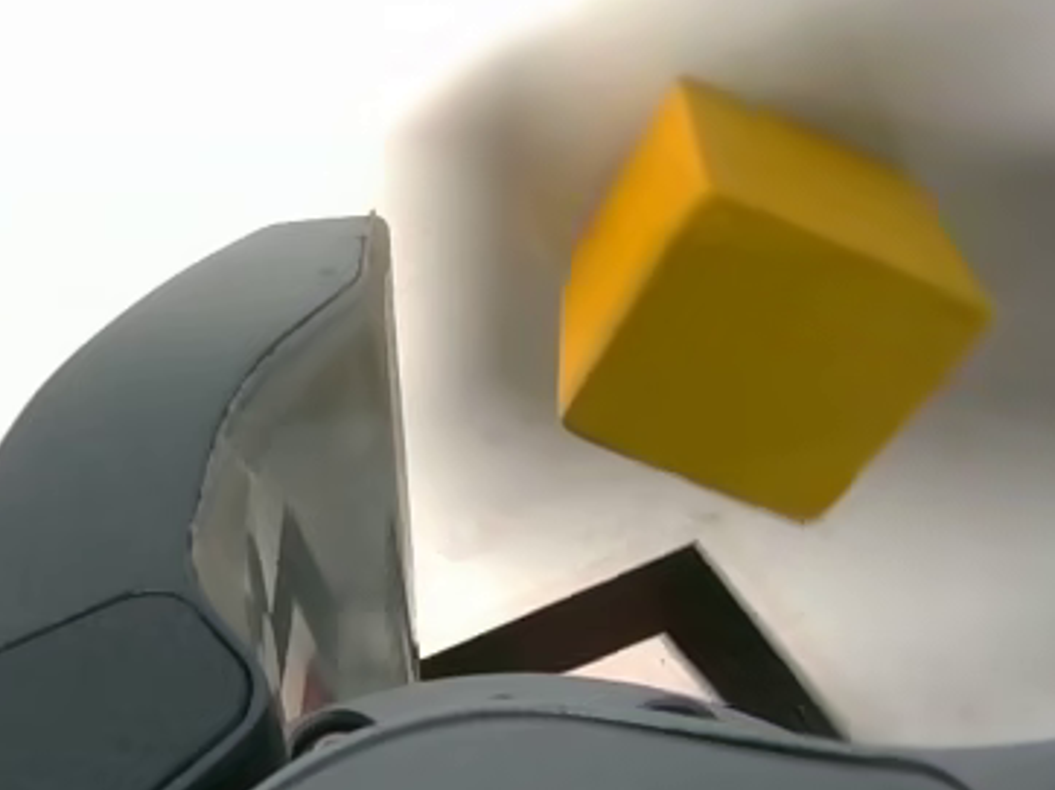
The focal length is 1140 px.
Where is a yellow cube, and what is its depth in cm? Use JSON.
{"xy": [770, 290], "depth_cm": 14.0}
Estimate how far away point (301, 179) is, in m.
0.186
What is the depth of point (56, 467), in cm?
8.5
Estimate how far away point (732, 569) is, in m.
0.217
